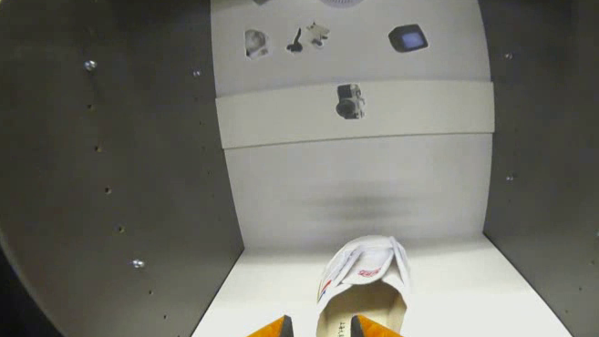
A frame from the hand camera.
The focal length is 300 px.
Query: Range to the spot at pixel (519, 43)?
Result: 22.1 cm.
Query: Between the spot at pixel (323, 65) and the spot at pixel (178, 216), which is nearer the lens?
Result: The spot at pixel (178, 216).
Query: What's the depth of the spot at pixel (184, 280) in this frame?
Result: 23.7 cm.
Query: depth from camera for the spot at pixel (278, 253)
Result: 37.8 cm.
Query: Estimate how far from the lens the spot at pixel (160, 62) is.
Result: 23.6 cm.
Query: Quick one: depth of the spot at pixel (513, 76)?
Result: 25.1 cm.
